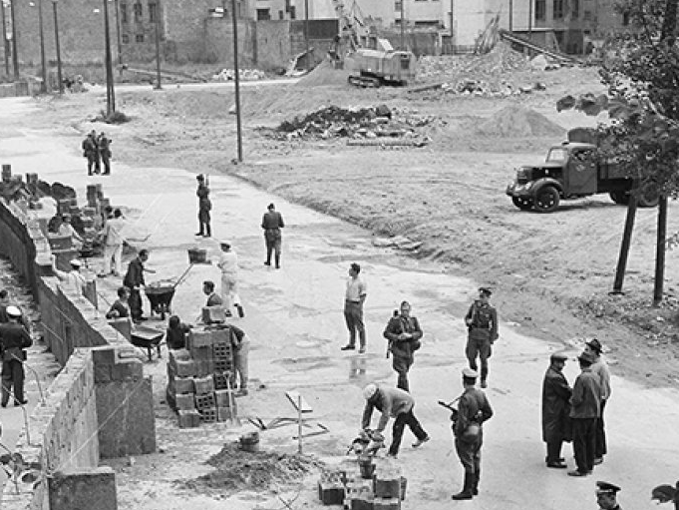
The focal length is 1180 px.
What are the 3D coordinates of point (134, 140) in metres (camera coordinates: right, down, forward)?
(-9.03, -5.04, 51.43)

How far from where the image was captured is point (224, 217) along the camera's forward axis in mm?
32735

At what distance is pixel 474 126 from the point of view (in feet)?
165

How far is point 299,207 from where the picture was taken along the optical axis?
1368 inches

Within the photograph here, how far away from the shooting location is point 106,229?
1008 inches

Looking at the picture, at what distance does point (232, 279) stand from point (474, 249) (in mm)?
7929

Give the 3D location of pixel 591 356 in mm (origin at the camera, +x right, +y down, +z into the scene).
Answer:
(2929, 1180, 13855)

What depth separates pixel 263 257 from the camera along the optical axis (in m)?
27.4

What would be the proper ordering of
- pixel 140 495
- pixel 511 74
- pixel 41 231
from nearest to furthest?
pixel 140 495
pixel 41 231
pixel 511 74

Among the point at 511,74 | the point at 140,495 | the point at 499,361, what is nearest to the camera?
the point at 140,495

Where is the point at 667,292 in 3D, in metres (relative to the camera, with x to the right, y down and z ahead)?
(6.20, 0.71, 22.56)

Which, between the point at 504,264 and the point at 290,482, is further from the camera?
the point at 504,264

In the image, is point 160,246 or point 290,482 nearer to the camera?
point 290,482

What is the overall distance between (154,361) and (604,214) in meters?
16.5

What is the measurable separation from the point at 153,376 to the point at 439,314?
20.3 feet

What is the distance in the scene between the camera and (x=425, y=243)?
28453 mm

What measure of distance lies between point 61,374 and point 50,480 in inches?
91.8

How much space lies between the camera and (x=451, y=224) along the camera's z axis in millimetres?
30092

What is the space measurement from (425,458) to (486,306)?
10.7 feet

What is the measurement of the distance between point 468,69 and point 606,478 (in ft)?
196

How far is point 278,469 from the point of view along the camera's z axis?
46.2ft

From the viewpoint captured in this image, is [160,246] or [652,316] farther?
[160,246]

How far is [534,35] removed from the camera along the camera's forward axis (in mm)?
79739
